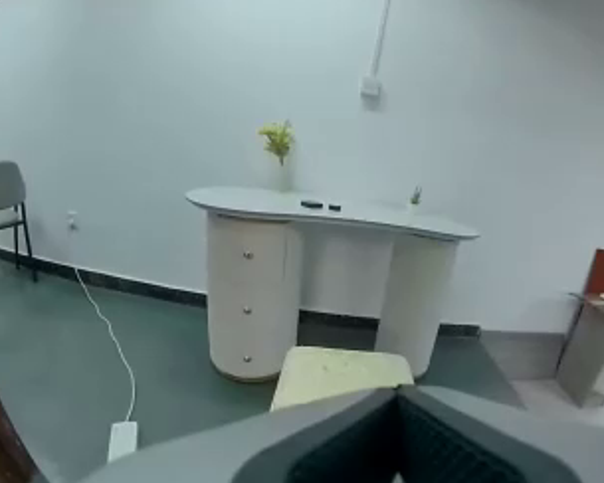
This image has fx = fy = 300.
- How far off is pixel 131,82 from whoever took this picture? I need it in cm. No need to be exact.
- 157 centimeters.
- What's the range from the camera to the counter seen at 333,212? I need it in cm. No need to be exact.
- 114 centimeters.
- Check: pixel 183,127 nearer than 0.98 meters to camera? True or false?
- False.
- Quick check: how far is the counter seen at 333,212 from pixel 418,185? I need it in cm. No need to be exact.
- 60 centimeters.
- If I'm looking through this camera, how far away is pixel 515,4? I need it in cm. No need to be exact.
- 109 centimeters.
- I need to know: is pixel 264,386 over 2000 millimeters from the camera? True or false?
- False.
